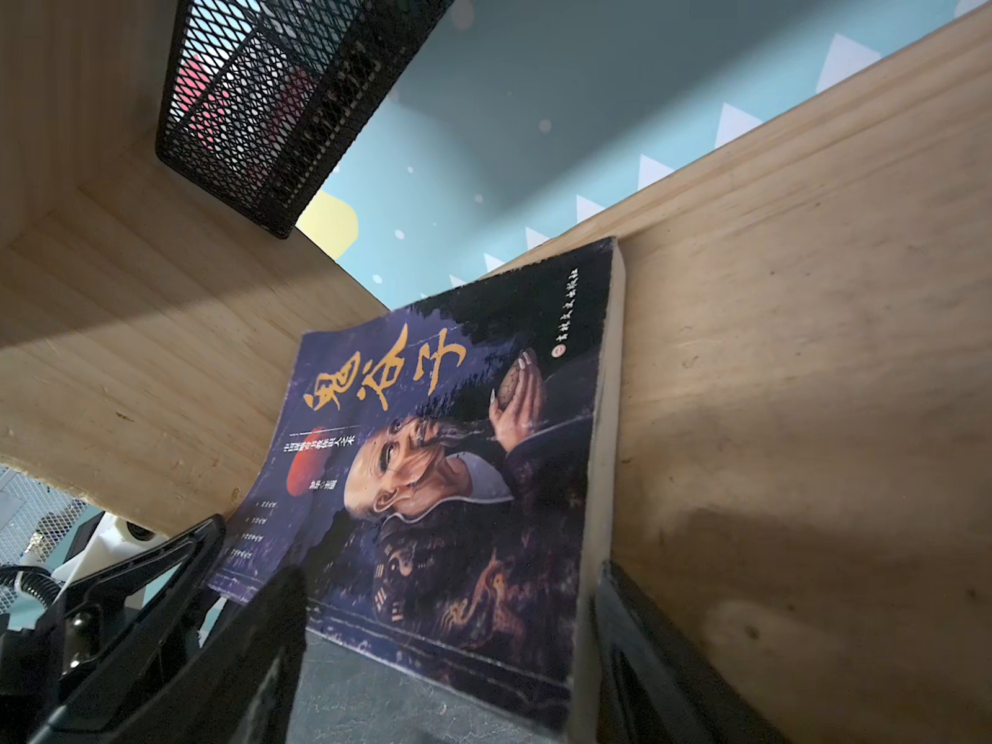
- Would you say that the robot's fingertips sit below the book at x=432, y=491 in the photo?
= yes
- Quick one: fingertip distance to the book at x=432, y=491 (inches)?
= 1.7
